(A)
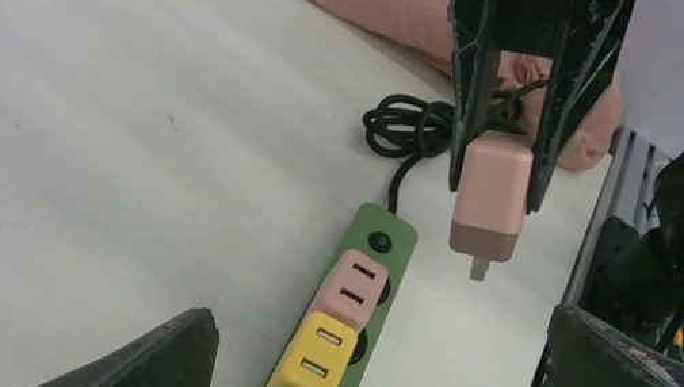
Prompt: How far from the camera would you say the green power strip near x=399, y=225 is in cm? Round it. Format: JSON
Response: {"answer_cm": 39}

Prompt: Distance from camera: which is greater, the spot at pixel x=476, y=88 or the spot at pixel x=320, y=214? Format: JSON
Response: {"answer": "spot at pixel x=320, y=214"}

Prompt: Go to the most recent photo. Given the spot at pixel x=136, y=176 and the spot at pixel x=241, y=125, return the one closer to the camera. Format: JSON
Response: {"answer": "spot at pixel x=136, y=176"}

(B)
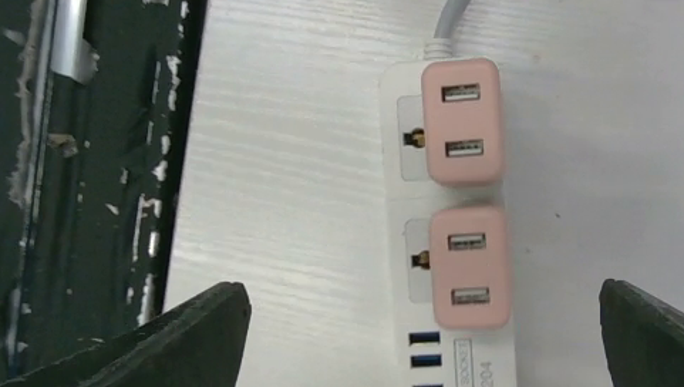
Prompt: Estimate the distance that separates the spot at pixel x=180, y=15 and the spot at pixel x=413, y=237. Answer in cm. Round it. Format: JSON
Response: {"answer_cm": 15}

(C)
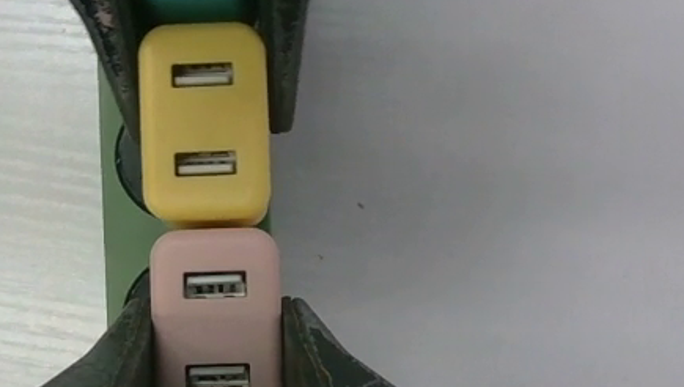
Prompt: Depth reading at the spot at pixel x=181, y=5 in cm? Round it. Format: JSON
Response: {"answer_cm": 14}

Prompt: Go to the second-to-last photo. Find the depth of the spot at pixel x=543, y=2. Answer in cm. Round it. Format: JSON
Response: {"answer_cm": 26}

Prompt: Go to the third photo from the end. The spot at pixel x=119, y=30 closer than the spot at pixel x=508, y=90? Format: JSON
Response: {"answer": true}

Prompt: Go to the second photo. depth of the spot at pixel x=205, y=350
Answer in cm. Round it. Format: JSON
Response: {"answer_cm": 12}

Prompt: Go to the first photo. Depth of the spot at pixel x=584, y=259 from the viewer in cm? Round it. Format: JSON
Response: {"answer_cm": 50}

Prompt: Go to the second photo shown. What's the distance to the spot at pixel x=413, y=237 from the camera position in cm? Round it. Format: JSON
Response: {"answer_cm": 25}

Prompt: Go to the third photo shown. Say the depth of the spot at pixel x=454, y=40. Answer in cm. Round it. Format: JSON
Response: {"answer_cm": 23}

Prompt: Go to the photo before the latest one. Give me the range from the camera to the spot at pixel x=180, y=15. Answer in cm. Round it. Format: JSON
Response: {"answer_cm": 30}

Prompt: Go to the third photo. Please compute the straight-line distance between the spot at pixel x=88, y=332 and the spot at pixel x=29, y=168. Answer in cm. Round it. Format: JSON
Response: {"answer_cm": 6}

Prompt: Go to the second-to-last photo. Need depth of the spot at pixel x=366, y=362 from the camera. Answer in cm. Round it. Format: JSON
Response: {"answer_cm": 28}

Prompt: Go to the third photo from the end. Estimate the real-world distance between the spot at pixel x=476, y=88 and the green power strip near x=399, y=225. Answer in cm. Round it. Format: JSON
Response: {"answer_cm": 18}

